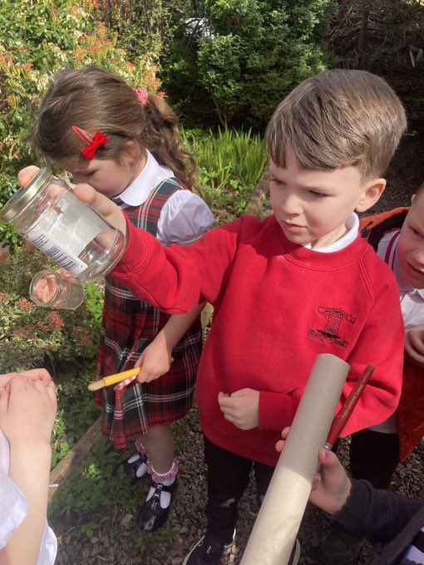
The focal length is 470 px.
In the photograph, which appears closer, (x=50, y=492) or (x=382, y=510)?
(x=382, y=510)

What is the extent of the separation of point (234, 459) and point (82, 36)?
152 inches

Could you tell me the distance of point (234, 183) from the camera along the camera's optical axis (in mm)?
4855

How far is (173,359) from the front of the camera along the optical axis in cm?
193

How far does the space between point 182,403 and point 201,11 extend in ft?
18.7

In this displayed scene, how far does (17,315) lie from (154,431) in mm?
970

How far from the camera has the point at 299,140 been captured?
1232 millimetres

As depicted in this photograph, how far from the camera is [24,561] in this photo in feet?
3.42

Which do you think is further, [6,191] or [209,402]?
[6,191]

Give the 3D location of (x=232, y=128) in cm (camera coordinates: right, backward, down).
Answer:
(25, -587, -191)

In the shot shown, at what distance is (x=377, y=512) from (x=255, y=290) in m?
0.77

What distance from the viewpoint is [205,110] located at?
6.07m

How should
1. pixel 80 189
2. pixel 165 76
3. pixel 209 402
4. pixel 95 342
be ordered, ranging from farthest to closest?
pixel 165 76
pixel 95 342
pixel 209 402
pixel 80 189

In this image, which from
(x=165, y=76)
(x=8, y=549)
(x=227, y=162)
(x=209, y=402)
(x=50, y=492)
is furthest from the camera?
(x=165, y=76)

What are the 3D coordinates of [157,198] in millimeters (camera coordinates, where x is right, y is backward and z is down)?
(-220, -1913, -341)

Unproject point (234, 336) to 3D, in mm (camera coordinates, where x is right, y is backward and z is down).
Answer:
(73, -1513, 171)

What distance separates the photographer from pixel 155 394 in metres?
2.18

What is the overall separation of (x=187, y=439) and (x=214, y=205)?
2470 mm

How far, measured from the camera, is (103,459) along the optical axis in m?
2.51

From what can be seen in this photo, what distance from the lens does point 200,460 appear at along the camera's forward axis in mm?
2768

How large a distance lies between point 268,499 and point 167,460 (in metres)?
1.56

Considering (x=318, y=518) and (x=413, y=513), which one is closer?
(x=413, y=513)

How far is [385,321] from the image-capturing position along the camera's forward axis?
138 centimetres
